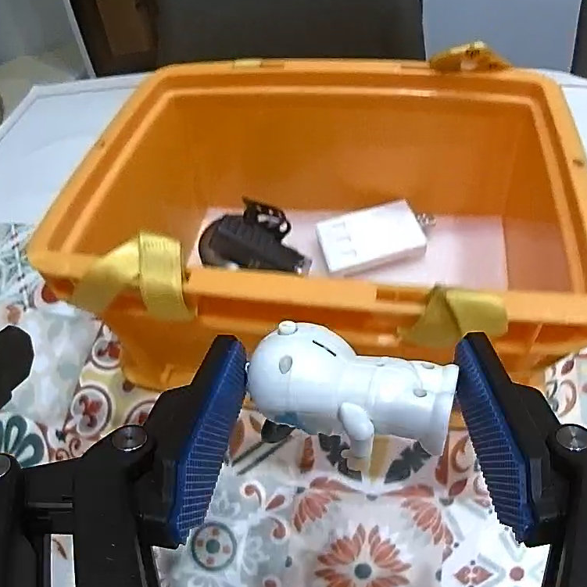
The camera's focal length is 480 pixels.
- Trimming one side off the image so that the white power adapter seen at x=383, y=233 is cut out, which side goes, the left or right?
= right
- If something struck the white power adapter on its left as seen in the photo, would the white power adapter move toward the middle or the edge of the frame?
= the edge
